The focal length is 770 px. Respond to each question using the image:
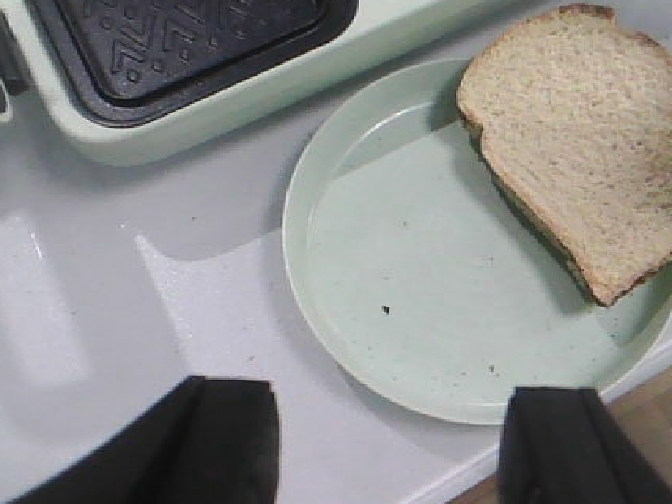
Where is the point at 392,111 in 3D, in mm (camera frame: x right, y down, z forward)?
(29, -72, 391)

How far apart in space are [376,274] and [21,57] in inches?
7.23

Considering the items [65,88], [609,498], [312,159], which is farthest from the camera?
[312,159]

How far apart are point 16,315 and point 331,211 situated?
154 millimetres

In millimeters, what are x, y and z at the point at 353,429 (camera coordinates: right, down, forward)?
(8, 78, 342)

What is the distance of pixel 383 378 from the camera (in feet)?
1.12

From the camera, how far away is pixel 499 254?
1.193 feet

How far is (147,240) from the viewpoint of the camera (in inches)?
15.10

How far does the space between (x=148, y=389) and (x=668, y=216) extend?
24.4 cm

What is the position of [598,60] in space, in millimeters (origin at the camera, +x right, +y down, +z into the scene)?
(127, -92, 366)

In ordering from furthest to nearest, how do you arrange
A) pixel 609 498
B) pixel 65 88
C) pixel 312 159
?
pixel 312 159 > pixel 65 88 > pixel 609 498

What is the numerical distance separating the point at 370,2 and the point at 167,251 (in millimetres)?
152

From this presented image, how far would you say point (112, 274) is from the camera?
1.240ft

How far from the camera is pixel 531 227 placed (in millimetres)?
368

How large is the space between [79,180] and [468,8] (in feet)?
0.69

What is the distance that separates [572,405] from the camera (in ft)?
0.34

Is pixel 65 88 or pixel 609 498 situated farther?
pixel 65 88

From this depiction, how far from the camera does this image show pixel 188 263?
1.237ft

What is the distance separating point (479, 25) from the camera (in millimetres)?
418

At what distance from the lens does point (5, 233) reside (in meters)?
0.39

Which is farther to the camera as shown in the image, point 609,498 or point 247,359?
point 247,359

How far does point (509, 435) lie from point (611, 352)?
25.3 cm

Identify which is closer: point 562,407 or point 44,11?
point 562,407
